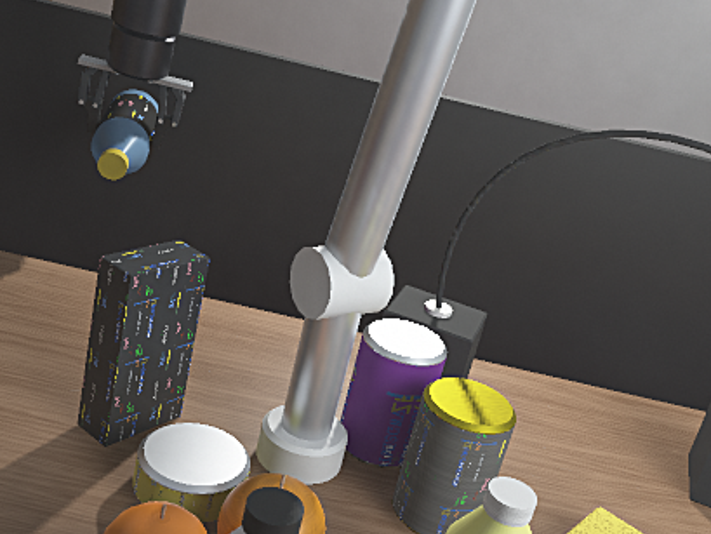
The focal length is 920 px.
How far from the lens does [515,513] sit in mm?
538

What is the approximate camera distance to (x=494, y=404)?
71.2 centimetres

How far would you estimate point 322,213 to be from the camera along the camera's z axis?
1.215 m

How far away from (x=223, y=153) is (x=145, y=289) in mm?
525

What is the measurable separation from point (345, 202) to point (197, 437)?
218mm

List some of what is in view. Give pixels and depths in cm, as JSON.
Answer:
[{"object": "bottle", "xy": [124, 134], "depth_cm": 97.2}, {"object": "can", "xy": [452, 454], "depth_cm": 68.6}]

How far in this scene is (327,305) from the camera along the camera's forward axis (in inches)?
26.61

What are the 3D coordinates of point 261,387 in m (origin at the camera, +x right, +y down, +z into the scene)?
(-0.089, 0.113, 0.868)

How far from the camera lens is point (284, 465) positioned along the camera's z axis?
2.420 feet

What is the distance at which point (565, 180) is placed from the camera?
46.46 inches

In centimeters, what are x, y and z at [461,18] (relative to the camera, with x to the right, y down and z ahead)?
(6.9, -16.2, 59.2)

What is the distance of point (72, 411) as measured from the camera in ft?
2.517

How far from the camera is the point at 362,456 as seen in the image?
2.586 ft
